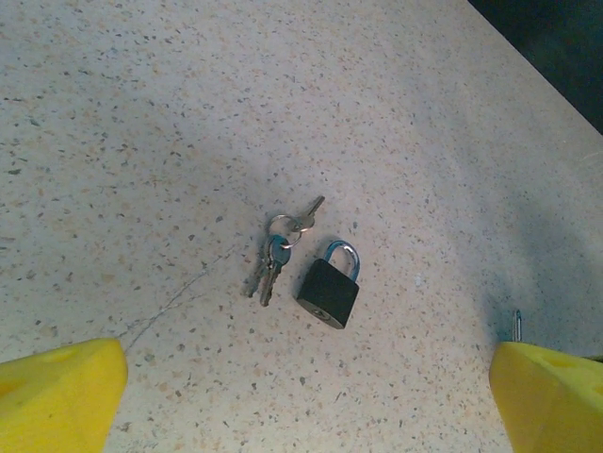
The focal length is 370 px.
- How far ahead of the fingertips is the black padlock at (329, 292), measured along the gripper's pointing direction? Report lengths in mm.
= 101
- If the gripper were to line up with the black padlock at (329, 292), would it shift left or right?
= right
